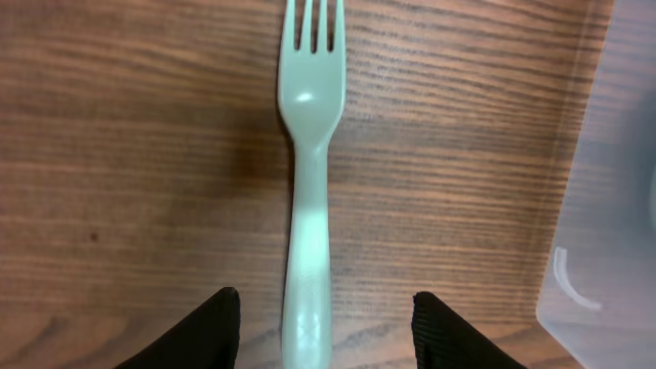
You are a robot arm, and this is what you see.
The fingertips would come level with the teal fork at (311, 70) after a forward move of 5.6cm.
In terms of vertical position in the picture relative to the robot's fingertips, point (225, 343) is further down.
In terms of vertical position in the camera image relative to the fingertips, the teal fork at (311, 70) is further up.
